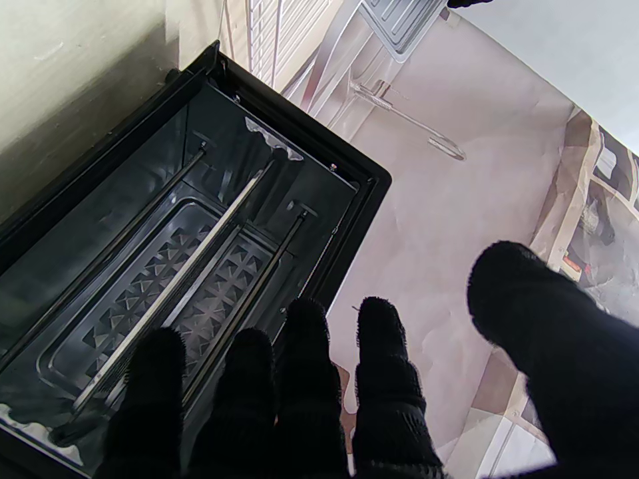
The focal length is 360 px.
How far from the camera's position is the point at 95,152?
0.208 m

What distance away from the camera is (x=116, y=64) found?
0.223 metres

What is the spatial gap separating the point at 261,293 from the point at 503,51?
37.00 inches

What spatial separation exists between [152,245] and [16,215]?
7.09 inches

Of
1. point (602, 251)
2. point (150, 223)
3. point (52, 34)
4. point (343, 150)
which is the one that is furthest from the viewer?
point (602, 251)

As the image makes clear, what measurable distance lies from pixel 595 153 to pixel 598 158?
0.015 m

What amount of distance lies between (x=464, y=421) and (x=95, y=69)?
0.734 meters

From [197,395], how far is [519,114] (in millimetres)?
926

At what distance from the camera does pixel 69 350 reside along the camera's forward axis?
0.313 m

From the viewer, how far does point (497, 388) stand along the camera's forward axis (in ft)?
2.213

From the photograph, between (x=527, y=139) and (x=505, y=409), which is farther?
(x=527, y=139)

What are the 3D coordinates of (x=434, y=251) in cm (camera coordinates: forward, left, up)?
(72.0, -23.0, -2.4)

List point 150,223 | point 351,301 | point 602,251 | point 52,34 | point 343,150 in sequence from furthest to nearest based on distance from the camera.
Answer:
point 602,251 > point 351,301 > point 150,223 > point 343,150 > point 52,34

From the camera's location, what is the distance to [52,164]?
8.86 inches

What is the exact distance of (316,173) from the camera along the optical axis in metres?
0.300

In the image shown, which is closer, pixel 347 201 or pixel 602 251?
pixel 347 201

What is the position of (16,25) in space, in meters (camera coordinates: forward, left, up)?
(0.153, 0.128, 0.090)

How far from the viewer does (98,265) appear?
1.023 feet

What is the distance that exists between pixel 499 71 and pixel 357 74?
0.389 m

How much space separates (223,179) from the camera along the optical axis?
1.187ft

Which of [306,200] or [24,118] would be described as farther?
[306,200]

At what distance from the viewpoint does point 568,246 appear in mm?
784

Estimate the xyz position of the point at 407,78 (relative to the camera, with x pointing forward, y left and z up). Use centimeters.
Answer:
(83.1, -20.2, 37.2)
